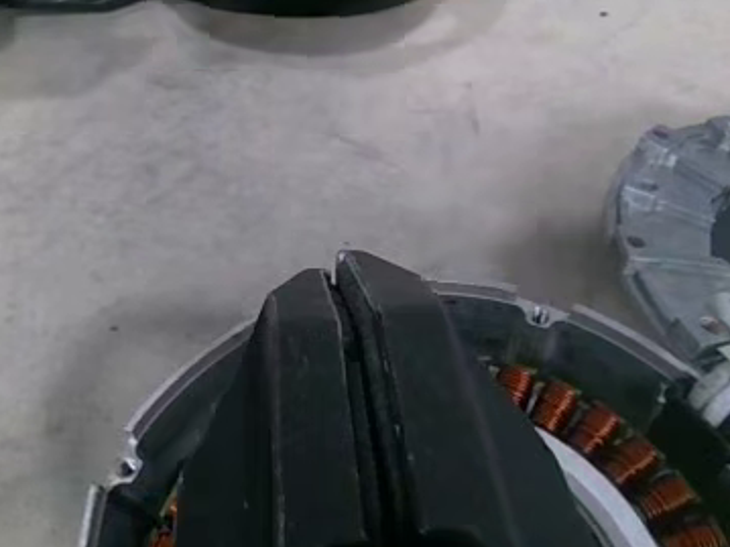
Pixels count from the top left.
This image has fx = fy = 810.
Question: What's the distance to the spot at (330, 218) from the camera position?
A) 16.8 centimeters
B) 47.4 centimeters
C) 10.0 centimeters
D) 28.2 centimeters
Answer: A

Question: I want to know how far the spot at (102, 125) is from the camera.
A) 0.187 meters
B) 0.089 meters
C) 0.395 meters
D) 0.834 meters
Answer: A

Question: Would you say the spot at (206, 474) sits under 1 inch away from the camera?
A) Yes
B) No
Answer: B

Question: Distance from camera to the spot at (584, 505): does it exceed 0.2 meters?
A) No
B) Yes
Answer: A

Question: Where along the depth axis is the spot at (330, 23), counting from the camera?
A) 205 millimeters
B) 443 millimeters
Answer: A

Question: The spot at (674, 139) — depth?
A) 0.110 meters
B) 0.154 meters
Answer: B

